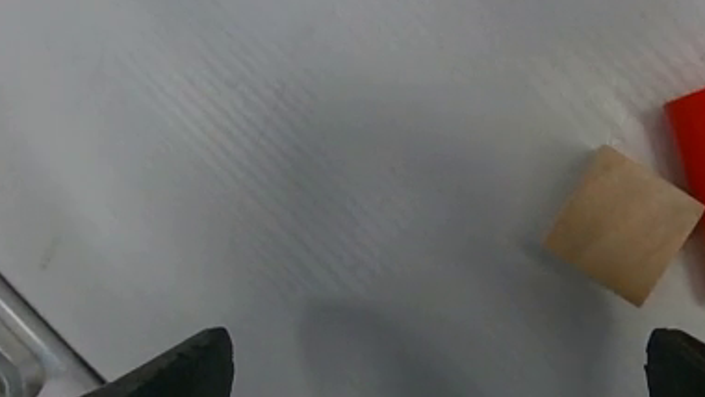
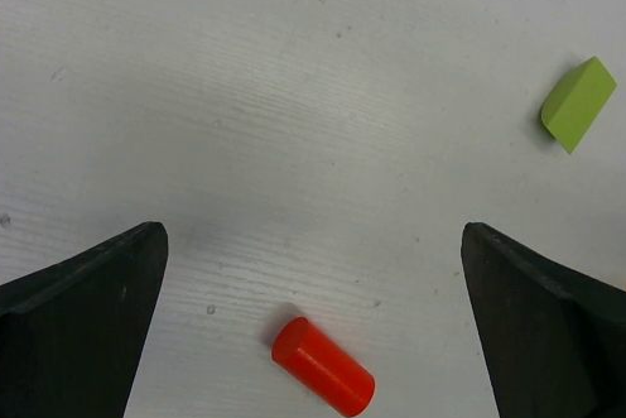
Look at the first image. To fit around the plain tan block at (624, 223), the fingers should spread 1.0 in.
